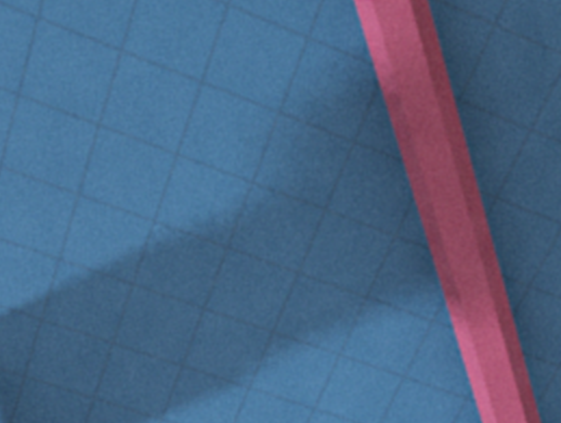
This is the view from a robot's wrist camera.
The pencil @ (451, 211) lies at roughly 10 cm from the camera.
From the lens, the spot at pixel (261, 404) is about 13 cm away.
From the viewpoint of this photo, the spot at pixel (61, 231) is 12 cm away.
